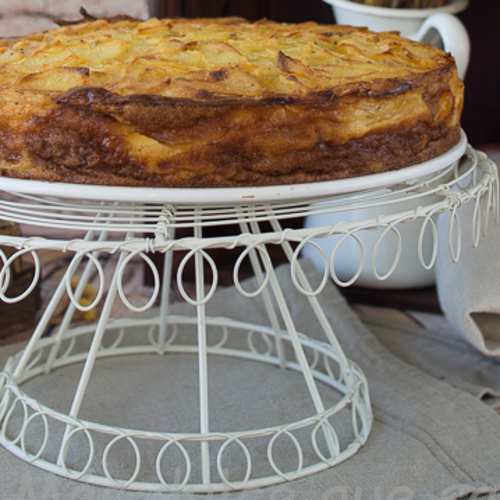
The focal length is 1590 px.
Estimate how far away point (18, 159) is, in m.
0.70
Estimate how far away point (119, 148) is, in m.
0.69
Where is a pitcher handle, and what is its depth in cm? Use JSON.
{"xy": [449, 38], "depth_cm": 89.1}
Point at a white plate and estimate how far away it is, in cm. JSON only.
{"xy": [194, 191], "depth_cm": 68.1}
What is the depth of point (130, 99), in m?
0.69
